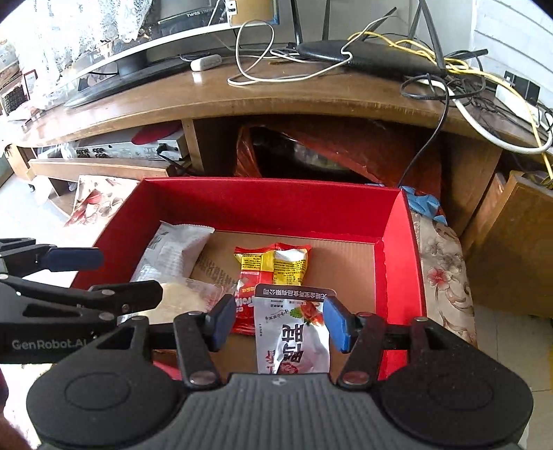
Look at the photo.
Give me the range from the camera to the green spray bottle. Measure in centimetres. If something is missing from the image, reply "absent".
absent

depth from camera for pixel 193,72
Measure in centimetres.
Approximately 42.3cm

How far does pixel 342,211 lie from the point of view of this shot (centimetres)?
Approximately 25.0cm

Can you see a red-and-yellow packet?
Yes

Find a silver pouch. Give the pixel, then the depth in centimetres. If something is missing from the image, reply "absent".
294,340, 18.6cm

